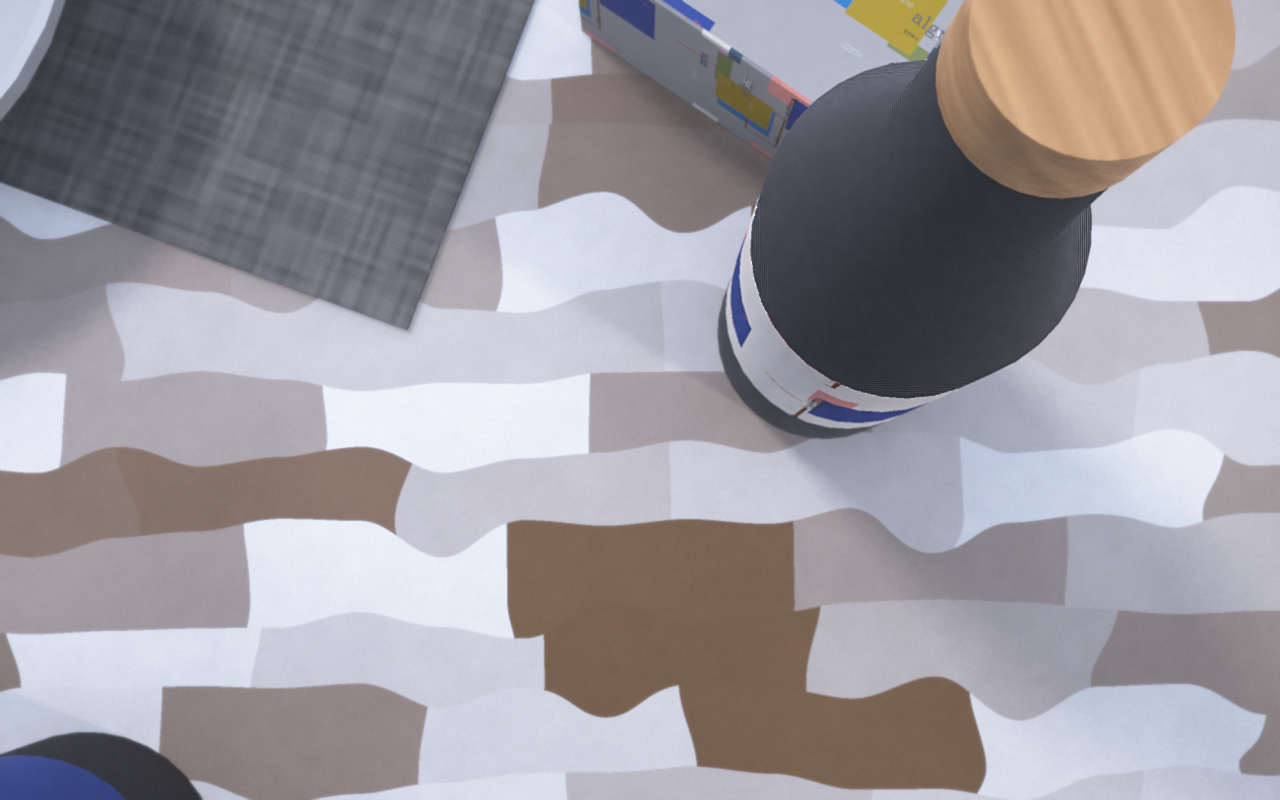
<question>Compared with the bottle near (953, 203), is the spot at pixel (970, 367) closer to the camera?</question>
<answer>no</answer>
<question>camera to the spot at pixel (989, 18) distance pls</question>
<answer>15.1 centimeters</answer>
<question>Kindly provide the distance between the bottle near (953, 203) and the spot at pixel (1222, 101).</question>
<answer>24.8 centimeters</answer>
<question>I'm trying to figure out if the spot at pixel (1222, 101) or the spot at pixel (50, 770) is closer to the camera. Which?</question>
<answer>the spot at pixel (50, 770)</answer>
<question>Depth to the spot at pixel (970, 62), please.</question>
<answer>15.2 centimeters</answer>
